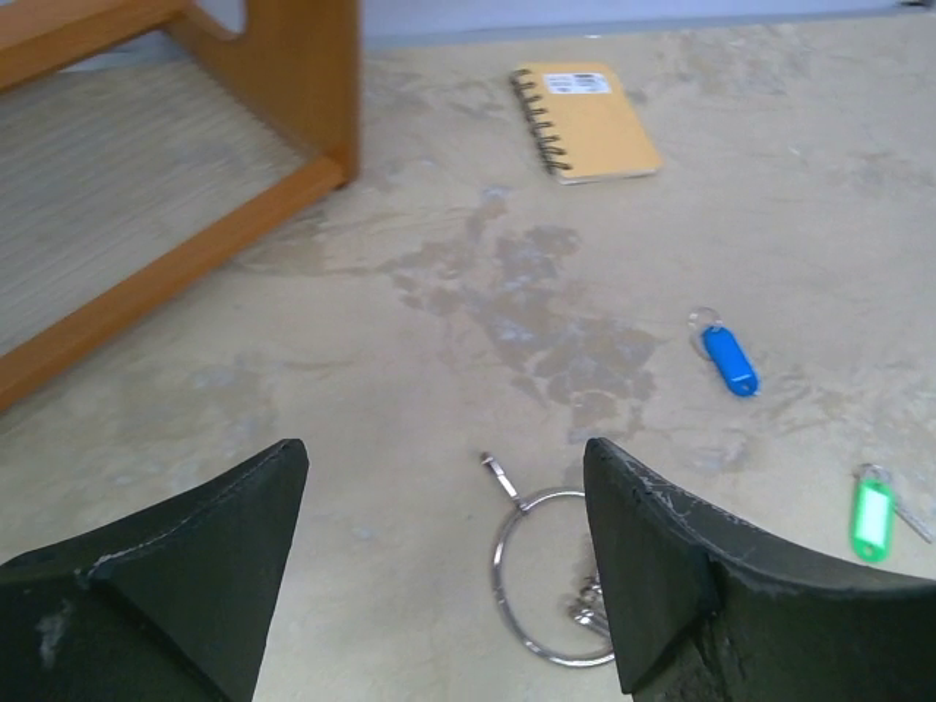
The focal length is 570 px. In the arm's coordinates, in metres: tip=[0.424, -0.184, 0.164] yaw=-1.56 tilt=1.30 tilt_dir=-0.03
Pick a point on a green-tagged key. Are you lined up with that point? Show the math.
Green-tagged key: at (873, 515)
Going straight down, the gripper lands at: (410, 540)
Error right in the image: about 0.265 m
Error up in the image: about 0.019 m
Image right, in the arm's axes = (cos(yaw), sin(yaw)) = (cos(-1.56), sin(-1.56)) = (0.011, -1.000)
Image up, in the arm's axes = (-sin(yaw), cos(yaw)) = (1.000, 0.011)
Move = error right * image right + error up * image up = 0.265 * (0.011, -1.000) + 0.019 * (1.000, 0.011) = (0.022, -0.265) m
Target = tip + move = (0.424, -0.184) + (0.022, -0.265) = (0.446, -0.449) m
Distance to move = sqrt(0.022^2 + (-0.265)^2) = 0.266 m
Lined up (within 0.02 m)? 0.266 >= 0.02, so no
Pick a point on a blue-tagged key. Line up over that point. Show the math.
Blue-tagged key: at (727, 359)
Going straight down, the gripper lands at: (410, 540)
Error right in the image: about 0.188 m
Error up in the image: about 0.110 m
Image right, in the arm's axes = (cos(yaw), sin(yaw)) = (cos(-1.56), sin(-1.56)) = (0.011, -1.000)
Image up, in the arm's axes = (-sin(yaw), cos(yaw)) = (1.000, 0.011)
Move = error right * image right + error up * image up = 0.188 * (0.011, -1.000) + 0.110 * (1.000, 0.011) = (0.112, -0.187) m
Target = tip + move = (0.424, -0.184) + (0.112, -0.187) = (0.536, -0.371) m
Distance to move = sqrt(0.112^2 + (-0.187)^2) = 0.218 m
Lined up already (within 0.02 m)? 0.218 >= 0.02, so no
